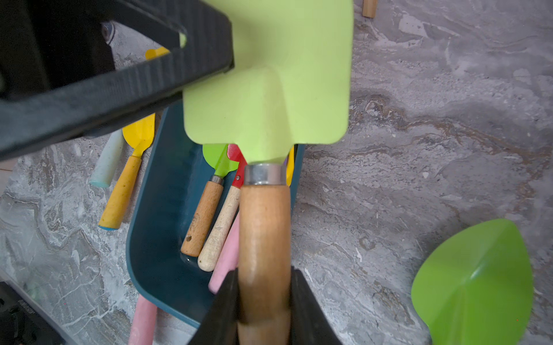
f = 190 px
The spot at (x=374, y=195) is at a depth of 7.9 inches.
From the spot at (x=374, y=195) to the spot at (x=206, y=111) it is 7.4 inches.
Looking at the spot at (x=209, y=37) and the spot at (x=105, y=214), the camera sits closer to the spot at (x=209, y=37).
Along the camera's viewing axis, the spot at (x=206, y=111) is 3.4 inches out.
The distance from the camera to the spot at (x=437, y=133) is 7.6 inches.
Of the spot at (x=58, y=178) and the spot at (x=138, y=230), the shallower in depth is the spot at (x=138, y=230).
